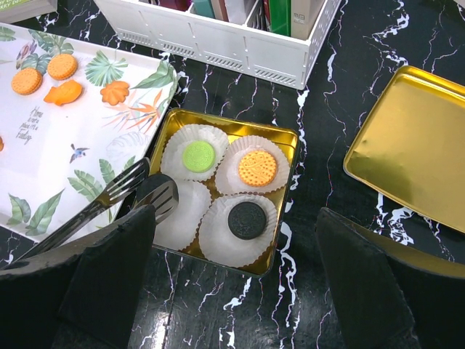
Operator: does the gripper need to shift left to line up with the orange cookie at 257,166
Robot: No
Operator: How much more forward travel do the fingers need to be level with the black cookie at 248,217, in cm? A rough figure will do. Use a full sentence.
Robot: Depth-wise, along the approach, the black cookie at 248,217 lies in front of the fingers by 10cm.
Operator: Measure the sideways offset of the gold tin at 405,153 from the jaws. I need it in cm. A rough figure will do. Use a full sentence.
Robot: The arm's lateral step to align the jaws with the gold tin at 405,153 is 22cm right.
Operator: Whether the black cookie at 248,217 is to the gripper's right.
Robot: Yes
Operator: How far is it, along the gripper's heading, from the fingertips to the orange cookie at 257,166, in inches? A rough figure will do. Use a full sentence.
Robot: To be level with the orange cookie at 257,166, the gripper must still advance 6in.
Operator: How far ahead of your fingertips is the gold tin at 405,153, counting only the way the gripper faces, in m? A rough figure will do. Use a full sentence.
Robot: The remaining forward travel before the fingers are even with the gold tin at 405,153 is 0.17m.
